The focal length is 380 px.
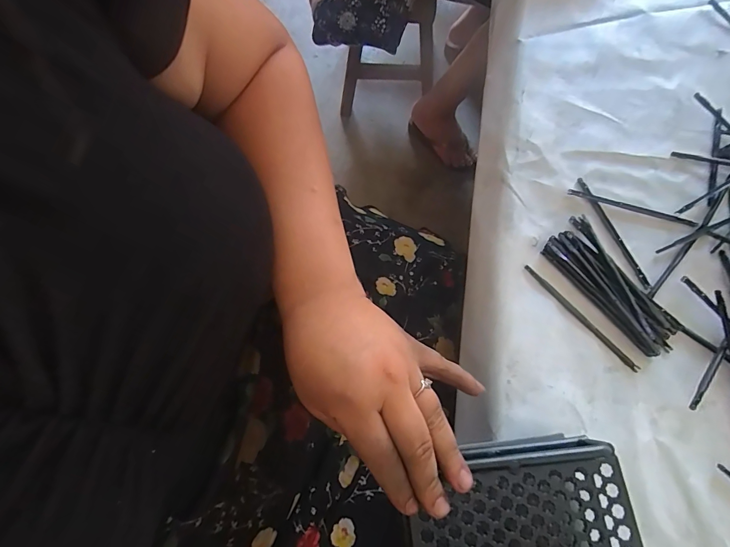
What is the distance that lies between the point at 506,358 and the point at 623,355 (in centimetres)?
10.8

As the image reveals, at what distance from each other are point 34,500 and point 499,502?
24.3 centimetres

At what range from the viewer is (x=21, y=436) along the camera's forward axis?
0.143 meters

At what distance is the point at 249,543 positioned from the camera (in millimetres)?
284

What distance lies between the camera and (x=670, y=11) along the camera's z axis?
482 millimetres

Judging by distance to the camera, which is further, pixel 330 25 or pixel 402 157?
pixel 402 157

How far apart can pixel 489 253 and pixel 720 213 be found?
0.241m

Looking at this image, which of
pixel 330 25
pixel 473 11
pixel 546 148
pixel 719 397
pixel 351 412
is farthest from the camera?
pixel 473 11

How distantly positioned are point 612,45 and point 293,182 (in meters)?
0.462

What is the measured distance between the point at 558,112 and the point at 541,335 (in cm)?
27.1

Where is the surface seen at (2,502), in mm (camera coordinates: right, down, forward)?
(-131, 82, 136)

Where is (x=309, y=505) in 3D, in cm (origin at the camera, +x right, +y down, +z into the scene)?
(-4.9, 20.7, 33.7)

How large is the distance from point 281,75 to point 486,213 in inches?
10.11

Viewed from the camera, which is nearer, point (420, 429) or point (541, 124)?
point (420, 429)

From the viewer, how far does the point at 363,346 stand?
23.6 centimetres

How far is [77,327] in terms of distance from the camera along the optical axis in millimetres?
155

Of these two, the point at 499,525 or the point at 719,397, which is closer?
the point at 499,525

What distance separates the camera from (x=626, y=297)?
1.192ft

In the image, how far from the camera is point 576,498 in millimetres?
245

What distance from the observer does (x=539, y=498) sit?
245 millimetres

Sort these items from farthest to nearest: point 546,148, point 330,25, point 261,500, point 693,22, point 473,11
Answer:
point 473,11, point 330,25, point 693,22, point 546,148, point 261,500

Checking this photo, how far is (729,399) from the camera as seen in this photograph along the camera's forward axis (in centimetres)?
33.7

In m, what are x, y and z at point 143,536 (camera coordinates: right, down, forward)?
(-0.119, 0.142, 0.204)
